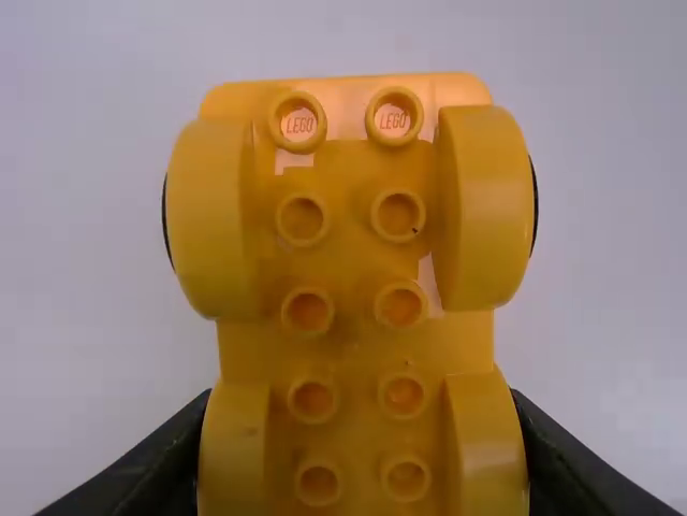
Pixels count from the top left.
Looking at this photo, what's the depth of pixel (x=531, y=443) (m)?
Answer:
Roughly 0.071 metres from the viewpoint.
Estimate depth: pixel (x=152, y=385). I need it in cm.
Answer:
About 18.8 centimetres from the camera.
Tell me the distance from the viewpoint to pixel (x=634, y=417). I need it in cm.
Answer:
Close to 19.2 centimetres.
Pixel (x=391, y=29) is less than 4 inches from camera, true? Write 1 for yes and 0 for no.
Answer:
0
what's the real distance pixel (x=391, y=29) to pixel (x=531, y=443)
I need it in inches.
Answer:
6.9 inches
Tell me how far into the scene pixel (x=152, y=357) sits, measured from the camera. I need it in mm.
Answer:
188 millimetres from the camera.
